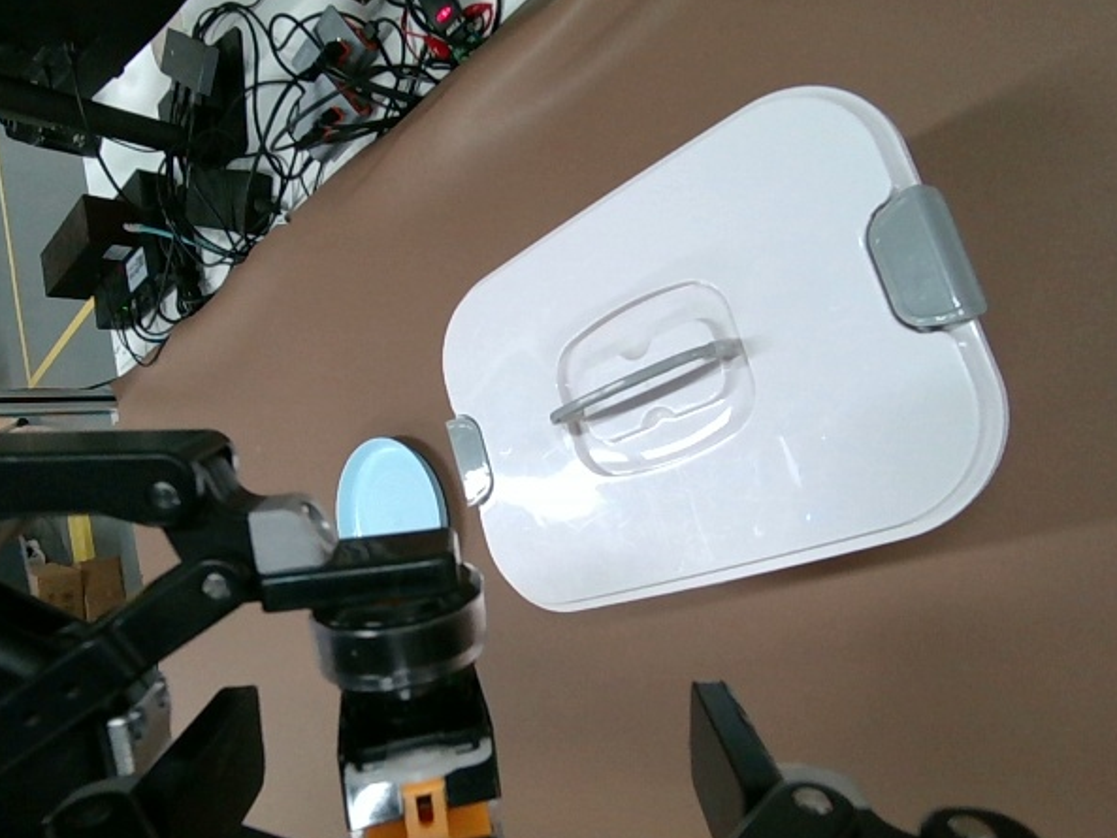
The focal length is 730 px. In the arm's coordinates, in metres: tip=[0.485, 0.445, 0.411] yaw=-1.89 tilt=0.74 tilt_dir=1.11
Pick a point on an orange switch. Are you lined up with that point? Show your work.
Orange switch: pixel (424, 831)
Going straight down, the gripper lands at: (476, 697)
Error right in the picture ≈ 0.001 m
Error up in the picture ≈ -0.023 m
Picture right, in the arm's axes = (cos(yaw), sin(yaw)) = (cos(-1.89), sin(-1.89)) = (-0.314, -0.949)
Picture up, in the arm's axes = (-sin(yaw), cos(yaw)) = (0.949, -0.314)
Move = error right × picture right + error up × picture up = 0.001 × (-0.314, -0.949) + (-0.023) × (0.949, -0.314) = (-0.022, 0.006) m
New position = tip + move = (0.485, 0.445) + (-0.022, 0.006) = (0.463, 0.451) m
Length of the move = √((-0.022)² + 0.006²) = 0.023 m
Lined up (within 0.02 m)? 0.023 ≥ 0.02, so no
